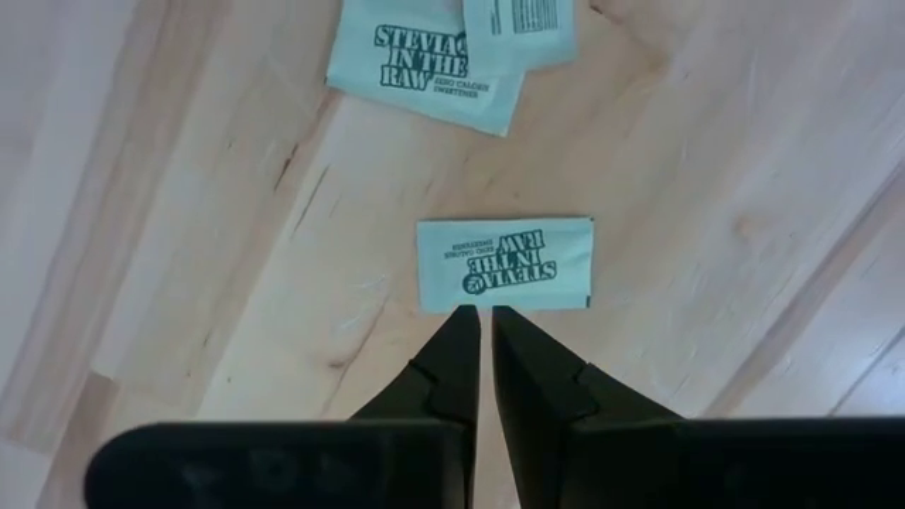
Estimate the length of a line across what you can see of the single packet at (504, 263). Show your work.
Real size ≈ 6.4 cm
Endpoints: (418, 266), (593, 261)
Apparent size = √((593 − 418)² + (266 − 261)²) = 175 px
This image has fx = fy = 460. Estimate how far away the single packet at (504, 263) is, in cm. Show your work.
Depth = focal length × real size ÷ apparent size = 460 × 6.4 ÷ 175 = 16.8 cm
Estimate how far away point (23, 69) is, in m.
0.154
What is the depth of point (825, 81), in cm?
15.2
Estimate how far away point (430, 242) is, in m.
0.166
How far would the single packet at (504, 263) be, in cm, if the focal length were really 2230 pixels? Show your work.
Depth = focal length × real size ÷ apparent size = 2230 × 6.4 ÷ 175 = 81.6 cm
